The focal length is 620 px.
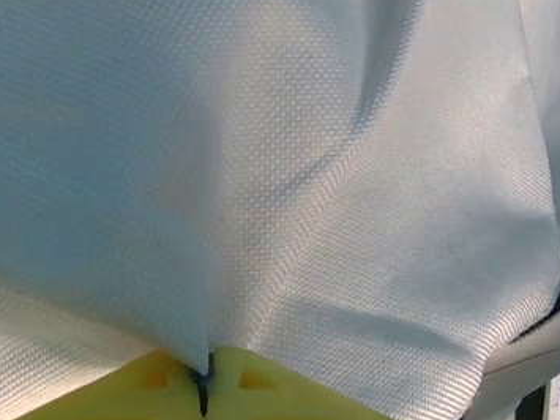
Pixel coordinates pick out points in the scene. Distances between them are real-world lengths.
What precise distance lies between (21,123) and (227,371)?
5.1cm

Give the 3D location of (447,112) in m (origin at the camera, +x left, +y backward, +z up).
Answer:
(-0.037, -0.143, 0.022)

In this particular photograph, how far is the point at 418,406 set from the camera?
0.421 ft

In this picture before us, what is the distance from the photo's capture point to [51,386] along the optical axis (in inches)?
4.14

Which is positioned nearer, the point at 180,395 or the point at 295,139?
the point at 180,395

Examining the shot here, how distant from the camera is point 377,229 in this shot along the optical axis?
13.1 cm

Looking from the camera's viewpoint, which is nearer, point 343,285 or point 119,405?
point 119,405

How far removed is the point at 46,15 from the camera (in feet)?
0.31

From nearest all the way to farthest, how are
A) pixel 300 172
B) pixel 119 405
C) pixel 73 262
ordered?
pixel 119 405 → pixel 73 262 → pixel 300 172

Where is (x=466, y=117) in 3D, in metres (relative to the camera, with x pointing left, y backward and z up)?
(-0.042, -0.147, 0.022)

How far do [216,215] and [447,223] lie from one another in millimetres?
59

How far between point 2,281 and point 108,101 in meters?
0.03

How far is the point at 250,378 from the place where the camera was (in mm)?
83

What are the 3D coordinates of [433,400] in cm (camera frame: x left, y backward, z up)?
(-3.0, -13.0, -3.8)

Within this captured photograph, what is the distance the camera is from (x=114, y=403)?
0.239 ft

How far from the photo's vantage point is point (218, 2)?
10.5 cm

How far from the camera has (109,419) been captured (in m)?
0.07

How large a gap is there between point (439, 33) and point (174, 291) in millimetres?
85

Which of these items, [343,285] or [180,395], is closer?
[180,395]

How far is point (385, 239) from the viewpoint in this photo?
132 millimetres

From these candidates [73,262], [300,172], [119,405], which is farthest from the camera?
[300,172]

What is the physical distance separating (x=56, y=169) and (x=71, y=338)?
29 mm

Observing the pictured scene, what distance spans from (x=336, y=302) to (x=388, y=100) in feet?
0.14
